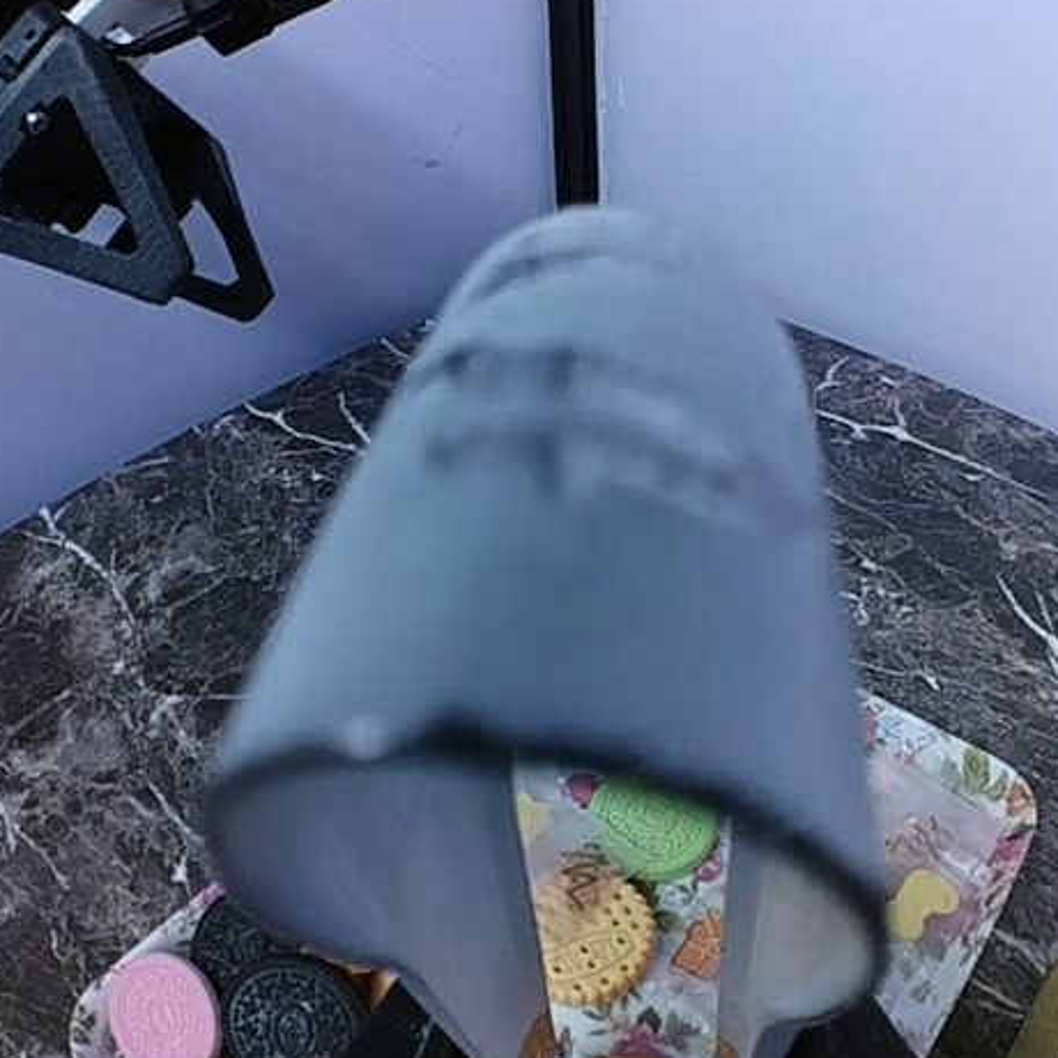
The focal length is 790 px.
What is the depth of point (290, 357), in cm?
56.6
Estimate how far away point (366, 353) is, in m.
0.559
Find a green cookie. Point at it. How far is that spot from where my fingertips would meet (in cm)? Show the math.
Where the fingertips would meet: pixel (628, 937), depth ≈ 9.4 cm
Green cookie: pixel (658, 836), depth ≈ 25.2 cm
Ahead = object depth - fingertip depth = 25.2 - 9.4 = 15.8 cm
Right of the fingertips ≈ 1.1 cm
Down from the fingertips ≈ 4.8 cm
Straight-line distance = √(ahead² + right² + down²) = √(15.8² + 1.1² + 4.8²) = 16.5 cm
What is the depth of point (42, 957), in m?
0.207
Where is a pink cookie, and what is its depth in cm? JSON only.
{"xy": [164, 1006], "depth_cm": 18.8}
